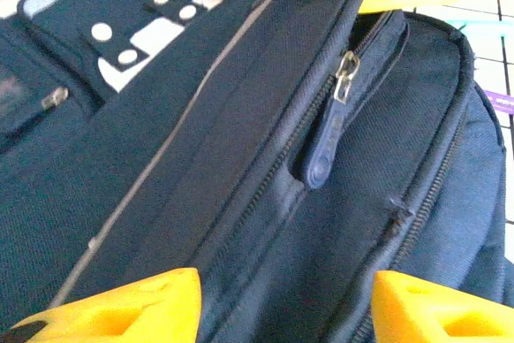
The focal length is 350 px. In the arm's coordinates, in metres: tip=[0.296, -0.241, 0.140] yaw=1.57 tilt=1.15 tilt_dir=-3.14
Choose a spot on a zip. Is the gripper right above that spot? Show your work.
Zip: pixel (365, 330)
Spot straight below the gripper: (285, 308)
Error right in the image ~ 0.023 m
Error up in the image ~ -0.007 m
Image right, in the arm's axes = (cos(yaw), sin(yaw)) = (cos(1.57), sin(1.57)) = (0.001, 1.000)
Image up, in the arm's axes = (-sin(yaw), cos(yaw)) = (-1.000, 0.001)
Move = error right * image right + error up * image up = 0.023 * (0.001, 1.000) + (-0.007) * (-1.000, 0.001) = (0.007, 0.023) m
Target = tip + move = (0.296, -0.241) + (0.007, 0.023) = (0.303, -0.218) m
Length of the move = sqrt(0.007**2 + 0.023**2) = 0.024 m
Lined up (within 0.02 m)? 0.024 >= 0.02, so no
